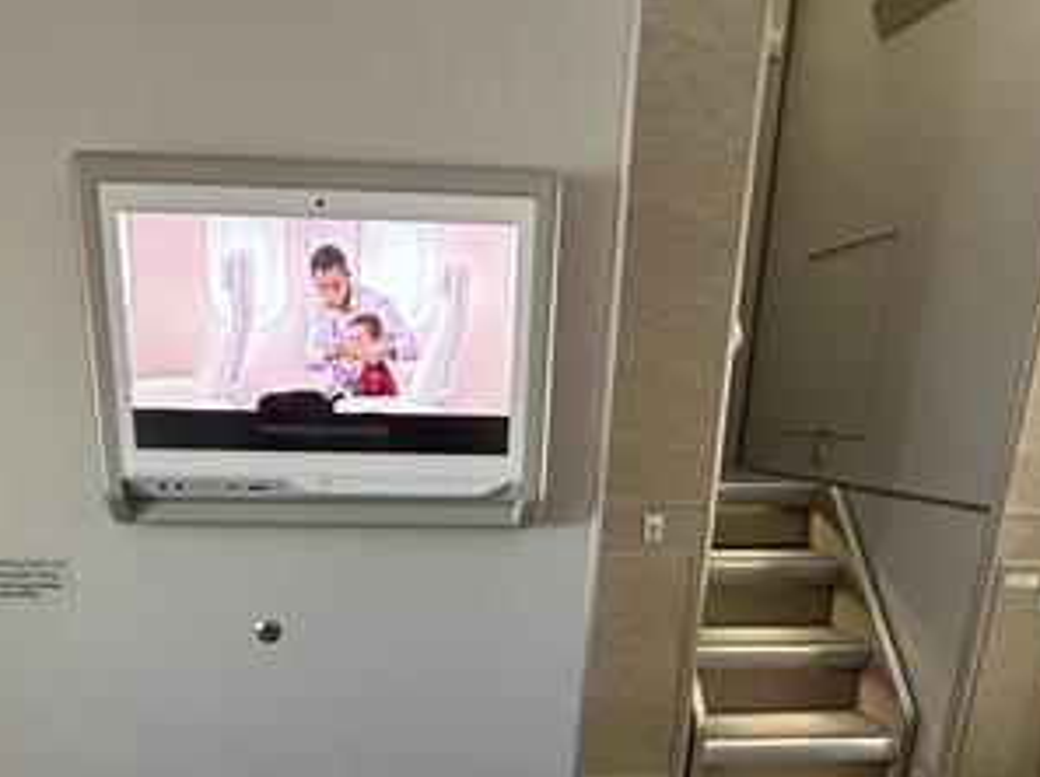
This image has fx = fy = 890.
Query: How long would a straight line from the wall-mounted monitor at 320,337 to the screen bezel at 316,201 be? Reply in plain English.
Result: Straight line: 4 inches.
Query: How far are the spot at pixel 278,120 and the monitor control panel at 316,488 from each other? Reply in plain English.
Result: Around 10 inches, point to point.
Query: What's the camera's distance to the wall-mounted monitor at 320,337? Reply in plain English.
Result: I'd say 24 inches.
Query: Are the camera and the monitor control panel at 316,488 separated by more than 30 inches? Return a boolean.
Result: False
